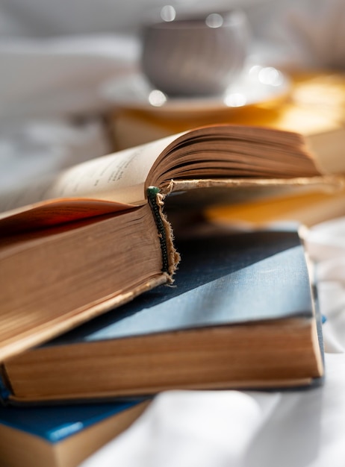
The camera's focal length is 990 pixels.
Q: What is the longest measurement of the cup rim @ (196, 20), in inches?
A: roughly 3.0 in
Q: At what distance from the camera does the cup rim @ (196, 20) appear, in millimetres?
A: roughly 738 mm
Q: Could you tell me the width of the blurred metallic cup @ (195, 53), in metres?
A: roughly 0.081 m
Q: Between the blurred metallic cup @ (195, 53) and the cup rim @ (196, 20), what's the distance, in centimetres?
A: roughly 2.8 cm
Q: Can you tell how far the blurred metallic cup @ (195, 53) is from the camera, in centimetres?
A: roughly 72.8 cm
